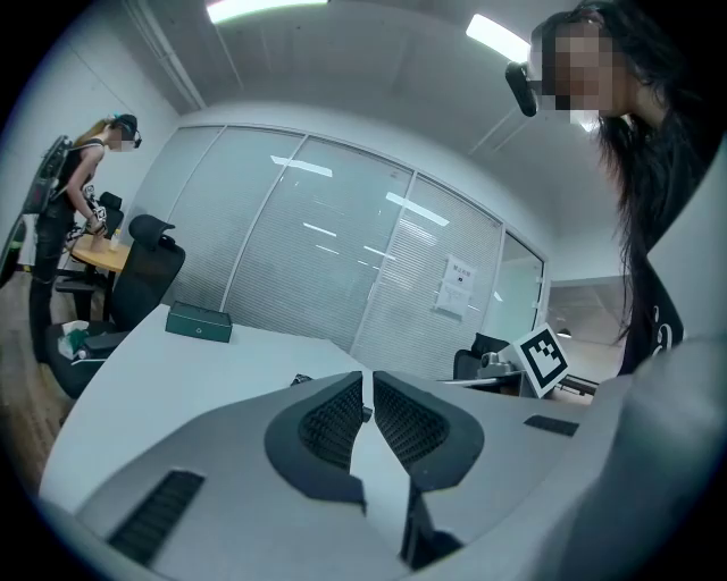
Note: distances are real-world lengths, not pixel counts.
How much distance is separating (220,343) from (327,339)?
0.769 m

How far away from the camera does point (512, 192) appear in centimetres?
151.8

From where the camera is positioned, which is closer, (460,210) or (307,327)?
(307,327)

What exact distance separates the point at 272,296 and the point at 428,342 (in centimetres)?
125.9

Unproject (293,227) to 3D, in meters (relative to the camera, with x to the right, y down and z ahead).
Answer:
(-0.525, -0.464, 1.187)

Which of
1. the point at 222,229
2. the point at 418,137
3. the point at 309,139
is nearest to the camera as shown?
the point at 222,229

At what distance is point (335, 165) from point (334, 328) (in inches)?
52.34

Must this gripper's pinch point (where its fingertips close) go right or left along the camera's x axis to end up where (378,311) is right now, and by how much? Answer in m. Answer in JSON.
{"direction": "right", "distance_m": 0.101}

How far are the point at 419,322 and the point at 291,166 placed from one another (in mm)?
1668

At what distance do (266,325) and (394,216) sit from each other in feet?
4.244

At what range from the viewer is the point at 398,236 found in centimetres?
129.6

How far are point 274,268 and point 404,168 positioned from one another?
139.2cm

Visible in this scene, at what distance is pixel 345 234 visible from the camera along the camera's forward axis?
4.079 ft

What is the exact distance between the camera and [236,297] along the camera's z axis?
1.113 meters

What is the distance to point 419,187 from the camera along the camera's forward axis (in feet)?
4.396

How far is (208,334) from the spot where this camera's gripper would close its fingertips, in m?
0.674

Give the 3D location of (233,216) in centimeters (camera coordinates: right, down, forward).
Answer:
(-103.7, -58.5, 110.8)

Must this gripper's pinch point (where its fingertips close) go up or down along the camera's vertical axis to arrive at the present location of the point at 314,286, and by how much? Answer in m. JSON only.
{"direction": "up", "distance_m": 0.075}

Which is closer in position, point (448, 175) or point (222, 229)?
point (222, 229)

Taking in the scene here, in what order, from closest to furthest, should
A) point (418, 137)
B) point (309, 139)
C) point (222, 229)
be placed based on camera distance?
point (222, 229) < point (309, 139) < point (418, 137)

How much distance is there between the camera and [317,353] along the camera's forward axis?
0.824m

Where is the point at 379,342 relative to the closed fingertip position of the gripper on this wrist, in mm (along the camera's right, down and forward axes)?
(111, 344, 1144)

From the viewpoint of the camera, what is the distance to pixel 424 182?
1.350 meters

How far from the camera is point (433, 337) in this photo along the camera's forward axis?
4.320ft

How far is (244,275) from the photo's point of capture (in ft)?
3.693

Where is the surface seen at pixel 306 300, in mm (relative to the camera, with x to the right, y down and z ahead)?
(-415, 76, 1192)

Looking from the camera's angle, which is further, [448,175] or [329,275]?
[448,175]
